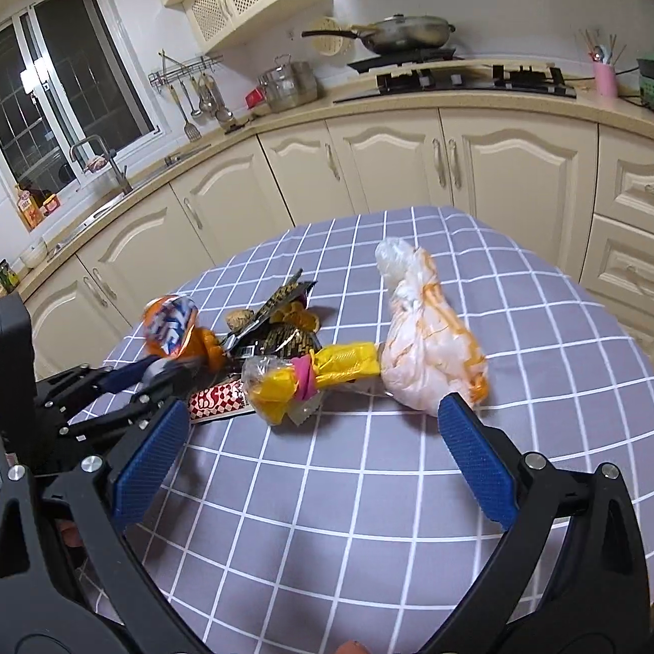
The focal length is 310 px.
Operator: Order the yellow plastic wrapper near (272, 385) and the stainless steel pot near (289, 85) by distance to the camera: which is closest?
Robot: yellow plastic wrapper
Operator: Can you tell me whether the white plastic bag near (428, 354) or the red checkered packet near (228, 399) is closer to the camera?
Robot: white plastic bag
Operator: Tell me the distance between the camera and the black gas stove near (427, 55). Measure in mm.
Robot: 645
